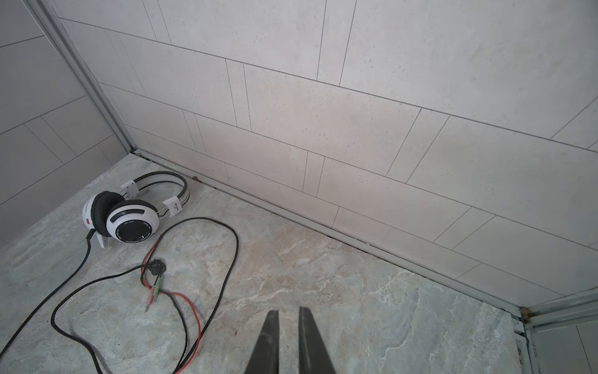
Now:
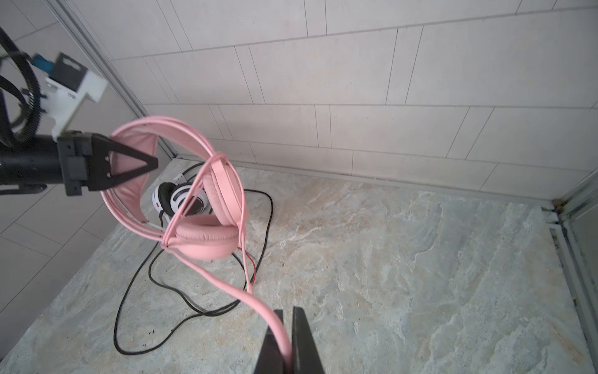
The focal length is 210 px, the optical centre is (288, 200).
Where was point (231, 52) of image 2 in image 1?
[221, 64]
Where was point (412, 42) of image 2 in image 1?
[432, 128]
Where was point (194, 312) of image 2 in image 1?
out of view
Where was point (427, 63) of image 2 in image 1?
[441, 153]
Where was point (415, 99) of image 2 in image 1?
[418, 181]
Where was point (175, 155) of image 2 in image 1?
[133, 149]
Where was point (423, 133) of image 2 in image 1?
[417, 215]
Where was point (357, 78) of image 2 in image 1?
[362, 141]
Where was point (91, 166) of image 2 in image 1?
out of view
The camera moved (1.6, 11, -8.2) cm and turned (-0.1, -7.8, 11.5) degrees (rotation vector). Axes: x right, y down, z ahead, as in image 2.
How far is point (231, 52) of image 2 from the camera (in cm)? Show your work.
Same point in image 1: (221, 64)
Lens distortion: small, but non-square pixels can throw off triangulation
Depth ≈ 49.0 cm
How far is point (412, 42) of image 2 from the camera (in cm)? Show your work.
Same point in image 1: (432, 128)
Lens distortion: small, but non-square pixels can throw off triangulation
Depth ≈ 36.3 cm
